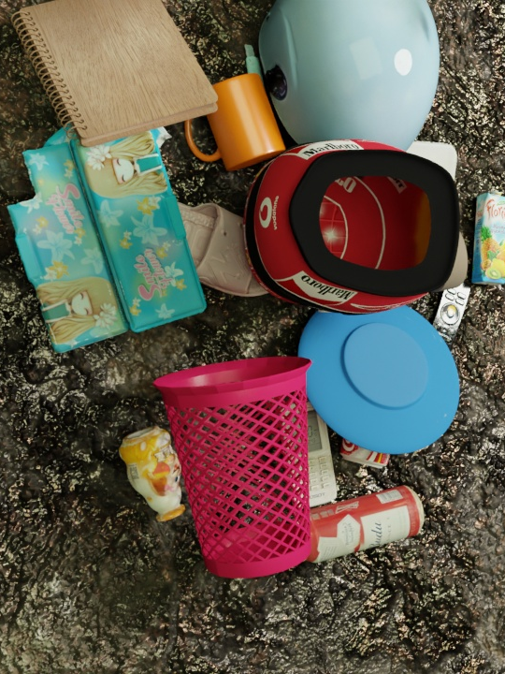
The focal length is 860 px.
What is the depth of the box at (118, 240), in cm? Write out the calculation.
Edges: (68, 127), (127, 331)
Actual size ~ 23.8 cm
Apparent size = sqrt((127 - 68)**2 + (331 - 127)**2) = 212 px
Depth = focal length * actual size / apparent size = 860 * 23.8 / 212 = 96.5 cm
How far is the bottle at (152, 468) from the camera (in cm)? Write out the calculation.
Edges: (140, 430), (170, 520)
Actual size ~ 11.2 cm
Apparent size = sqrt((170 - 140)**2 + (520 - 430)**2) = 95 px
Depth = focal length * actual size / apparent size = 860 * 11.2 / 95 = 101.4 cm
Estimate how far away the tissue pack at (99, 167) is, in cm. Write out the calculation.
Edges: (45, 144), (158, 147)
Actual size ~ 13.2 cm
Apparent size = sqrt((158 - 45)**2 + (147 - 144)**2) = 113 px
Depth = focal length * actual size / apparent size = 860 * 13.2 / 113 = 100.5 cm
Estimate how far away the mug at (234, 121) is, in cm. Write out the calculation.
Edges: (186, 141), (272, 110)
Actual size ~ 11.2 cm
Apparent size = sqrt((272 - 186)**2 + (141 - 110)**2) = 91 px
Depth = focal length * actual size / apparent size = 860 * 11.2 / 91 = 105.8 cm
